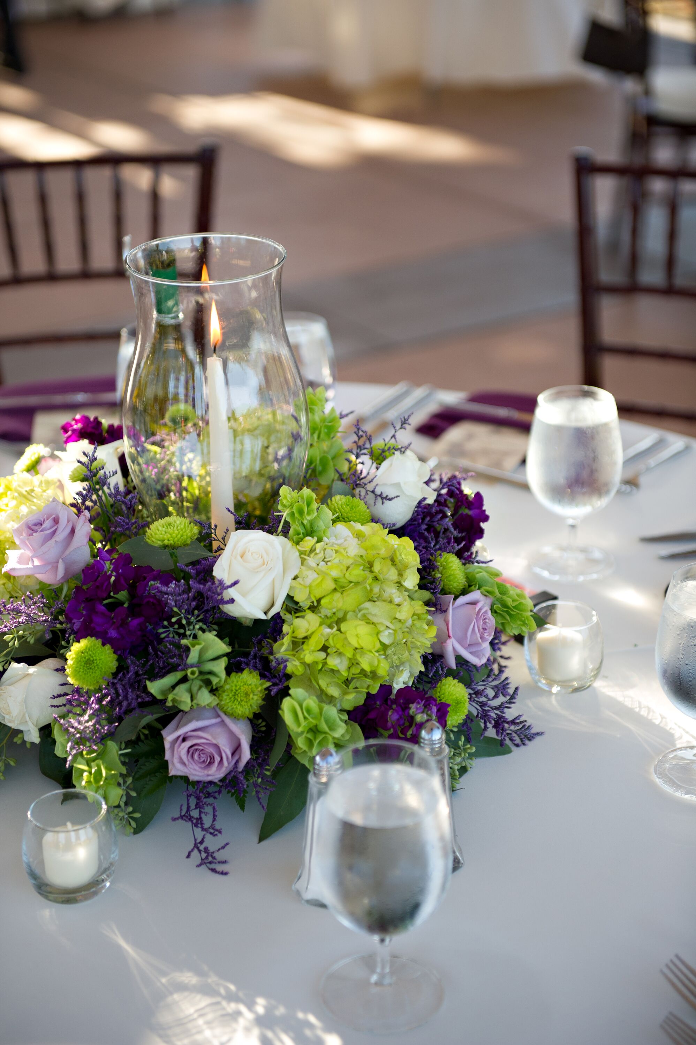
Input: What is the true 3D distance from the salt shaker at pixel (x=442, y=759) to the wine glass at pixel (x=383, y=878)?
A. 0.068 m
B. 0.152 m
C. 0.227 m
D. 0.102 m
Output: D
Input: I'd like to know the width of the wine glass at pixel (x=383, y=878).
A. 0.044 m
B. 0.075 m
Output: B
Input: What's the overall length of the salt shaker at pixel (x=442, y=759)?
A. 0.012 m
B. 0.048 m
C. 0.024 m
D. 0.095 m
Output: D
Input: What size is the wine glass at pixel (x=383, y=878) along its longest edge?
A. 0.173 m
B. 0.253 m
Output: A
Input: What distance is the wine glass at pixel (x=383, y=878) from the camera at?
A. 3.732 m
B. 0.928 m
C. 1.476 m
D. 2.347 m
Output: B
